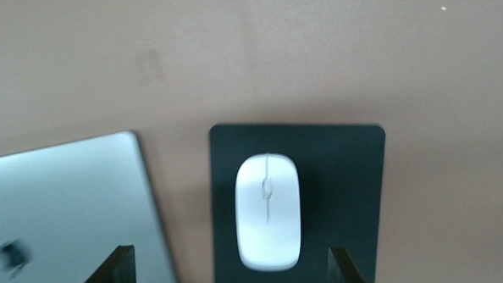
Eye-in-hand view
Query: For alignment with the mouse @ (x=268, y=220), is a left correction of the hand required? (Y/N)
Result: N
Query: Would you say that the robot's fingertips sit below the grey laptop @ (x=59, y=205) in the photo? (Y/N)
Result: Y
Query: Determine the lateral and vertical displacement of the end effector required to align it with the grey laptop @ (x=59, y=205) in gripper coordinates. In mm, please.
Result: 178mm to the left; 24mm down
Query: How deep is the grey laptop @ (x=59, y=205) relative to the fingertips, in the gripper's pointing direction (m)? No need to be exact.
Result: approximately 0.15m
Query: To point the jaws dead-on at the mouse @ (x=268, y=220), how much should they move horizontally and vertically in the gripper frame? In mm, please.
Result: 24mm to the right; 31mm down
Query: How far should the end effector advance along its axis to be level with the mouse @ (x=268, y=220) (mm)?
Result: approximately 132mm
